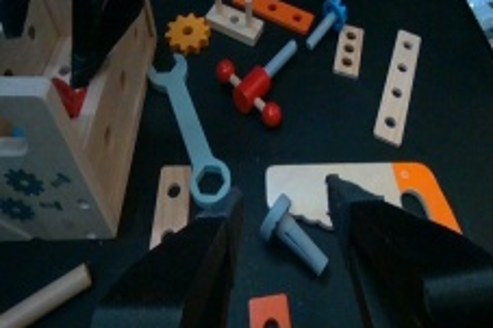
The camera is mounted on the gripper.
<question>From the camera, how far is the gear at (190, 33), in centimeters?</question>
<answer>38.3 centimeters.</answer>
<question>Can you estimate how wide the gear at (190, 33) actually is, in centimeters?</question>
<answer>4.6 centimeters.</answer>
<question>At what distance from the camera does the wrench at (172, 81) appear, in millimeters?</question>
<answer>343 millimeters.</answer>
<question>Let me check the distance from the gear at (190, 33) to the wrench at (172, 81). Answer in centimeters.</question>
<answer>6.1 centimeters.</answer>
